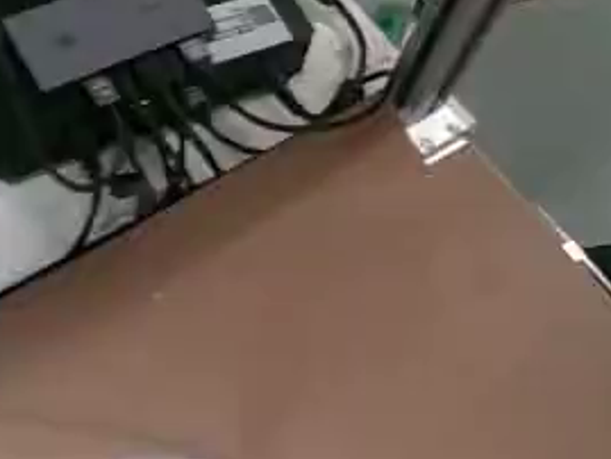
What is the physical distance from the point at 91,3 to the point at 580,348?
428mm

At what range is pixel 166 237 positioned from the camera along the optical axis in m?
0.614

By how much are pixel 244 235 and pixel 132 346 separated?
0.117 metres

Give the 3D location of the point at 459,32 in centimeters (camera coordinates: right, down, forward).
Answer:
(10.6, -13.6, 62.9)

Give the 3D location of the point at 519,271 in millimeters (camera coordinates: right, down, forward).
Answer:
(157, 32, 668)

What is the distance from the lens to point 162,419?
551mm

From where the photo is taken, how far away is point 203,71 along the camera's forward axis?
636 mm

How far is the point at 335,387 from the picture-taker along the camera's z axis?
58.9 centimetres

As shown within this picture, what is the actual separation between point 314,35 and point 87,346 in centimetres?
34.5

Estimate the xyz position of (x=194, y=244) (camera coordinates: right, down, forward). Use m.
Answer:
(-0.079, 0.011, 0.616)

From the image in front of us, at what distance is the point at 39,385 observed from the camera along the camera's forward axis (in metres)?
0.543

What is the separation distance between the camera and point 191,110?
2.087 feet

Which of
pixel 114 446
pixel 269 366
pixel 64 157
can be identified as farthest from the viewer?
pixel 64 157

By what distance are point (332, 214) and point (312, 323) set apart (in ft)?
0.296

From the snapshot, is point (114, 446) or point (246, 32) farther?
point (246, 32)

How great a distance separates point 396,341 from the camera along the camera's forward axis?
615 mm

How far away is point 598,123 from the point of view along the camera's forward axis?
1929 millimetres

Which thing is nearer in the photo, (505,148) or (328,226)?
(328,226)

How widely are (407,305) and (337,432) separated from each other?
0.362ft

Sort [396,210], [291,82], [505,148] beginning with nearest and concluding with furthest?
[396,210] → [291,82] → [505,148]

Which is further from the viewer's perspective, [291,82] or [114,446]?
[291,82]

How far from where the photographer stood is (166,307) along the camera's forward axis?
58.8cm

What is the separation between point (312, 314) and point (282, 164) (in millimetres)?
122
